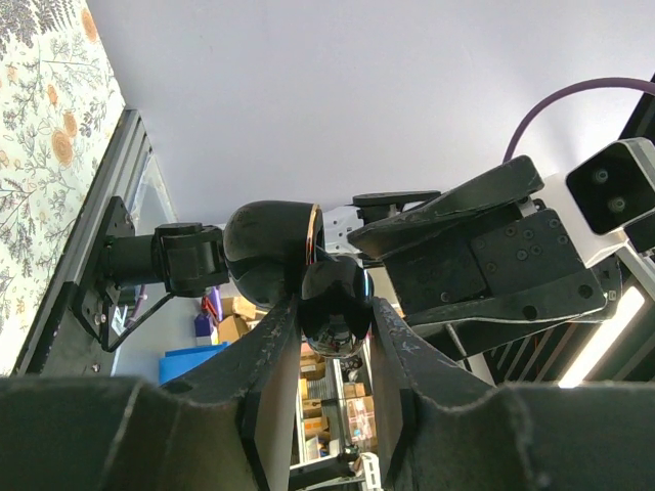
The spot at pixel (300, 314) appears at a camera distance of 130 millimetres.
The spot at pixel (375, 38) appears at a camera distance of 710 millimetres.
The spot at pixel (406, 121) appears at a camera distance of 827 millimetres.
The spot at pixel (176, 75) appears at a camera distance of 717 millimetres.
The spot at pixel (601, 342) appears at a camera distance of 2866 millimetres.
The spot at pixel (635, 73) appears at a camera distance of 807 millimetres.
